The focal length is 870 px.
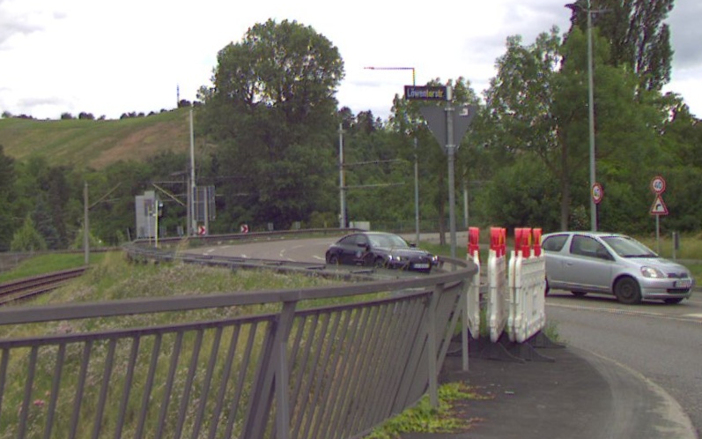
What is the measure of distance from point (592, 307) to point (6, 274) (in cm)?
4723

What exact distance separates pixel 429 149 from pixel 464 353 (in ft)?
134

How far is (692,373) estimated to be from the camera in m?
9.76

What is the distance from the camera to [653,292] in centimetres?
1955

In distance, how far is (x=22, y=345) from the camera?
21.5 m

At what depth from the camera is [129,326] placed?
57.7ft

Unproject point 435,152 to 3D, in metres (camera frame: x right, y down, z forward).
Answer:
(4.30, -3.41, 47.96)

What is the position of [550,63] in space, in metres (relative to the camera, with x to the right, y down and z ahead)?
(8.97, -6.96, 42.76)

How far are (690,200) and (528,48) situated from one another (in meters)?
18.3

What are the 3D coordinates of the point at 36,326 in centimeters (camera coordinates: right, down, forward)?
(-880, 291, 2346)

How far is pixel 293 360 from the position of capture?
11.5 metres

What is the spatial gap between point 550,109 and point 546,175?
1574 cm

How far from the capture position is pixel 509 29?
130ft

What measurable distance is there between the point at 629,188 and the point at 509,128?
59.3ft

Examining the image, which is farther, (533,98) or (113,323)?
(533,98)

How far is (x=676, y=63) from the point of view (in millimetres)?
79528

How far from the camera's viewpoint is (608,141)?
39.3m

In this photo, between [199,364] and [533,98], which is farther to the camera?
[533,98]

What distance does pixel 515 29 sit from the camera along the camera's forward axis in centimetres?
3961

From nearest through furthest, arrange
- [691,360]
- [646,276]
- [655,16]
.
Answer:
[691,360] → [646,276] → [655,16]

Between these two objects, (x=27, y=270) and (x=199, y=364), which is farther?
(x=27, y=270)

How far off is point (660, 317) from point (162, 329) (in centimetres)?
830

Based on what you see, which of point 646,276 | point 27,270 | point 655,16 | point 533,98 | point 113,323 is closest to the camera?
point 113,323
